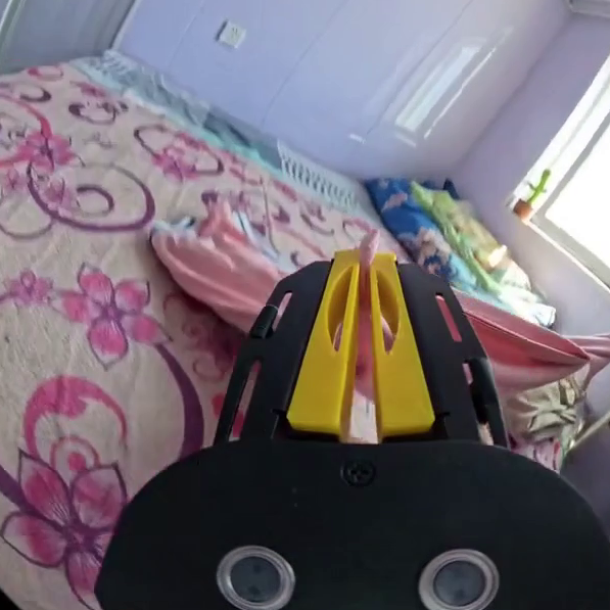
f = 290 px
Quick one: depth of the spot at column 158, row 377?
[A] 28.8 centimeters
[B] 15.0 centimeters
A
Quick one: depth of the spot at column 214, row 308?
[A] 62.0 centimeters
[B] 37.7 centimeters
B
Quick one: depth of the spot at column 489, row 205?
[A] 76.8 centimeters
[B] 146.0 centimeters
B
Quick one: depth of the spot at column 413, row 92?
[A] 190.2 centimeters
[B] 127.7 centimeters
B
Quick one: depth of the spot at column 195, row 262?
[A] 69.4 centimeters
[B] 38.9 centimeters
B
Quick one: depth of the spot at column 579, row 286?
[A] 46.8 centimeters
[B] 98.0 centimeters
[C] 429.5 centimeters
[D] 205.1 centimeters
B
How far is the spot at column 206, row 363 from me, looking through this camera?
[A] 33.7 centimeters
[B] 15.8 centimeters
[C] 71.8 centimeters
A
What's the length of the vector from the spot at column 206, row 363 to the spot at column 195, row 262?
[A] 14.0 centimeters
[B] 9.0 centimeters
A
